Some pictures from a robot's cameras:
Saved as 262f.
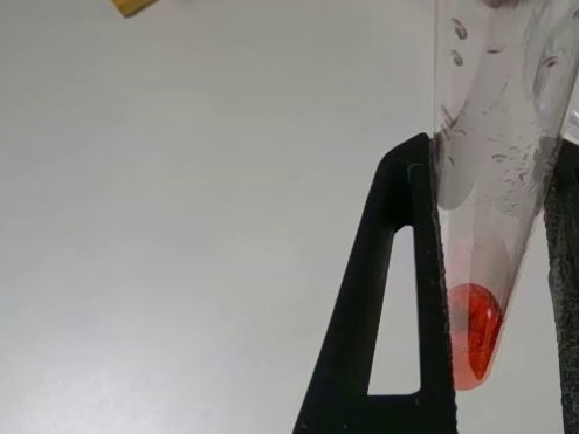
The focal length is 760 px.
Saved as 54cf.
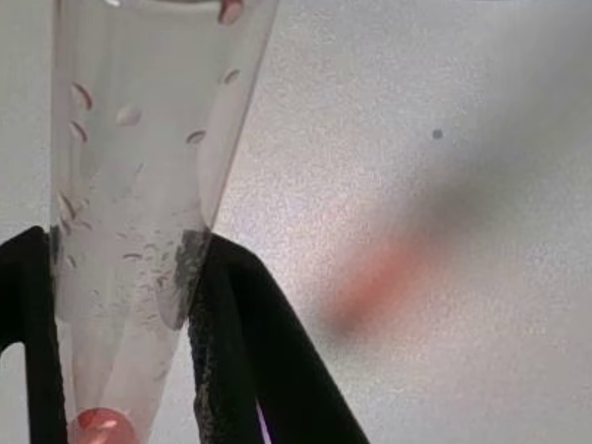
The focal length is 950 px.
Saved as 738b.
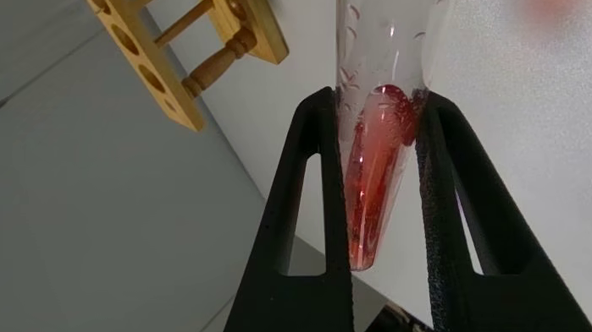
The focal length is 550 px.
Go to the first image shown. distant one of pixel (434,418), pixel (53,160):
Pixel (53,160)
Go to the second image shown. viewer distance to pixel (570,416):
24.5 cm
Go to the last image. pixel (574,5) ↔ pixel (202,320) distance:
67.7 cm
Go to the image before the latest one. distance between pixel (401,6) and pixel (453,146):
3.5 cm
